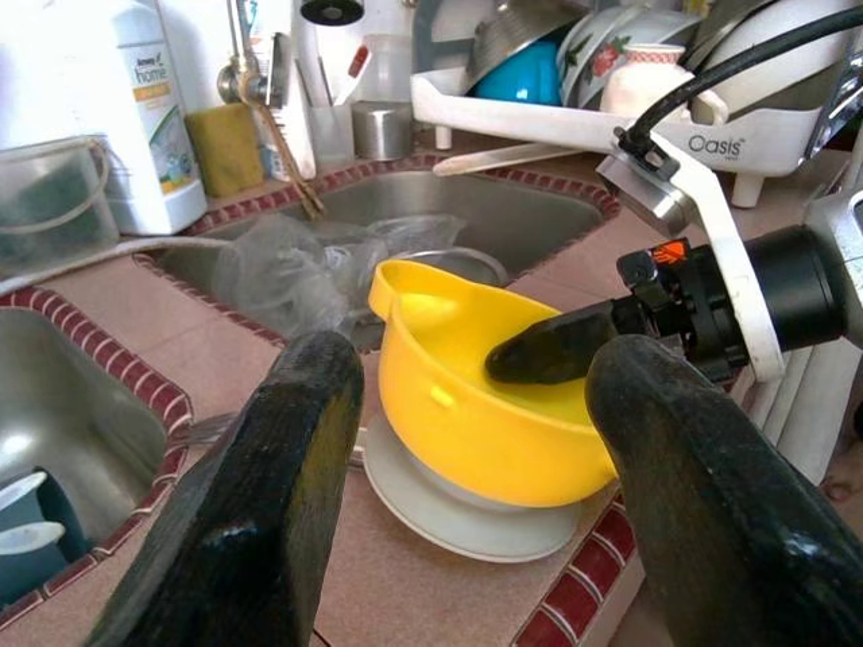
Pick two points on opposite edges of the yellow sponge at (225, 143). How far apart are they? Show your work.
Physical size ≈ 8.9 cm
Edges: (215, 108), (239, 191)
Size in pixels = sqrt((239 - 215)^2 + (191 - 108)^2) = 86 px
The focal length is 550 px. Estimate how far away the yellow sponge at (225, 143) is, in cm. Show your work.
Depth = focal length * physical size / size in pixels = 550 * 8.9 / 86 = 56.9 cm
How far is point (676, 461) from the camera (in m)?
0.071
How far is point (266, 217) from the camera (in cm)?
56.3
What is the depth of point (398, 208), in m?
0.717
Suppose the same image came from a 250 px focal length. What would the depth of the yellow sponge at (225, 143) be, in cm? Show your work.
Depth = focal length * physical size / size in pixels = 250 * 8.9 / 86 = 25.9 cm
